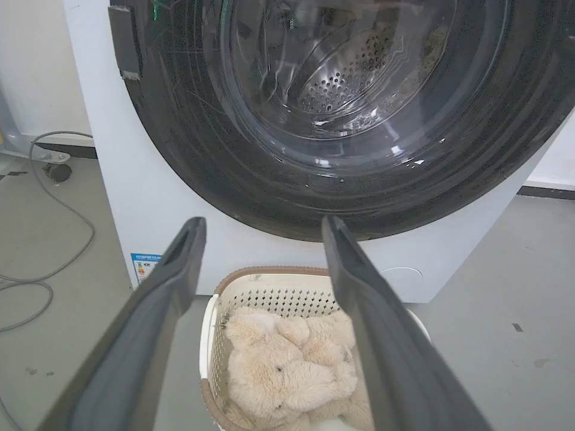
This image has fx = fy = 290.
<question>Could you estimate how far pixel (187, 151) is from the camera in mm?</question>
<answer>337</answer>
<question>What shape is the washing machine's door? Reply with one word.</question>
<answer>Round</answer>
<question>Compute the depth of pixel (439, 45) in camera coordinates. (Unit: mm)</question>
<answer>357</answer>
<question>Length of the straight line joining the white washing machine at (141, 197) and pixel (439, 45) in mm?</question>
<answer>441</answer>
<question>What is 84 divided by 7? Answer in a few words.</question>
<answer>It is 12.</answer>
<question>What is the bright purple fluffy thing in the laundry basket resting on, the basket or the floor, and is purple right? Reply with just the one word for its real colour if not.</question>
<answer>Beige</answer>
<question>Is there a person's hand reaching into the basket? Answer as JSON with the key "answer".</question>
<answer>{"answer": "no"}</answer>
